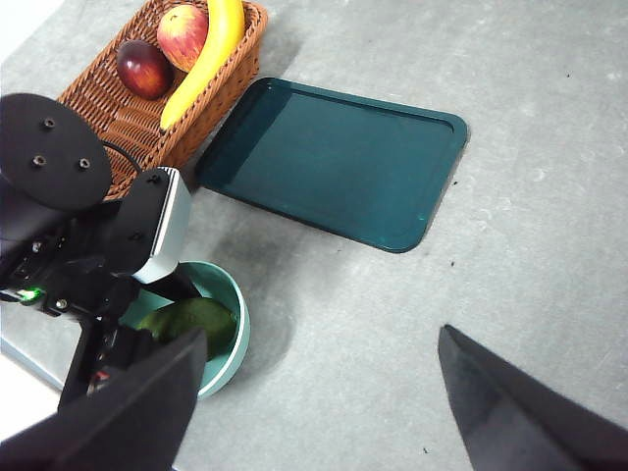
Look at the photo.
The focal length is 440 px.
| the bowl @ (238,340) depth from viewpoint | 33.8 cm. |
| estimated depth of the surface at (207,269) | 37.5 cm. |
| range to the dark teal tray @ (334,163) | 46.4 cm. |
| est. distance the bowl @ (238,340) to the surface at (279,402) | 7.0 cm. |
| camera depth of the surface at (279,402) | 36.6 cm. |
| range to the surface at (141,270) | 24.1 cm. |
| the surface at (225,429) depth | 36.6 cm. |
